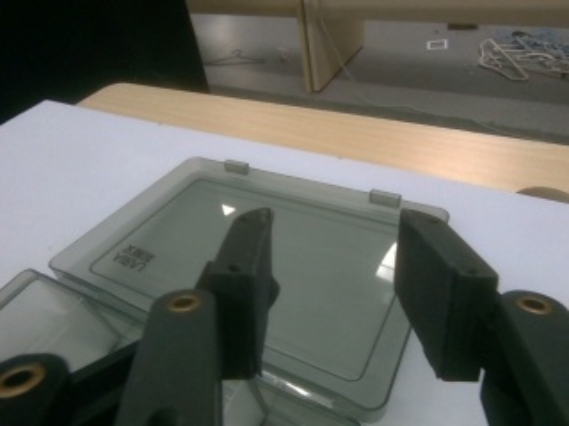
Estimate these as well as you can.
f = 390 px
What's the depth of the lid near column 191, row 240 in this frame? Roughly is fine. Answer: Roughly 27 centimeters.
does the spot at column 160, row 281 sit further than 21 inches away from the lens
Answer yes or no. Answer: No
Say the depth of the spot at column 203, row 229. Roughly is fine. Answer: Roughly 27 centimeters from the viewpoint.
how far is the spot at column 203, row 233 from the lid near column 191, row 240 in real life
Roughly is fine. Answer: That's roughly 1 centimeter.
